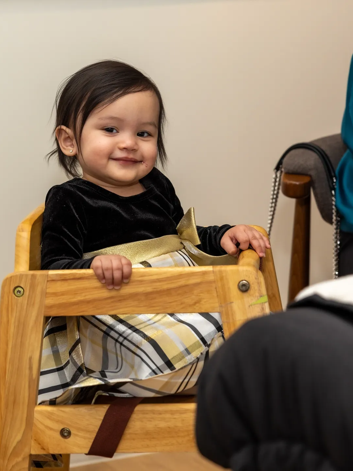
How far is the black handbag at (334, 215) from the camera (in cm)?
197.1
